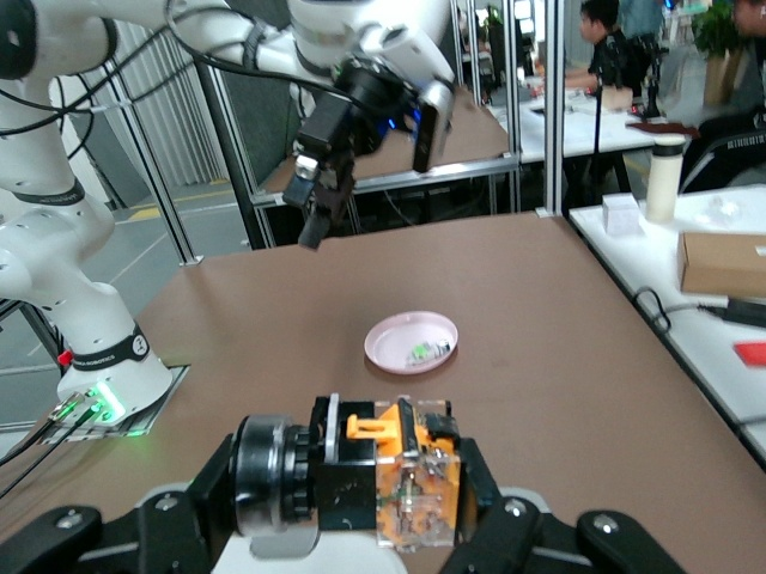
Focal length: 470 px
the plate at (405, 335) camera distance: 942 mm
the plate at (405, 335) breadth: 180 mm
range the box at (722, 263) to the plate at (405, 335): 634 mm
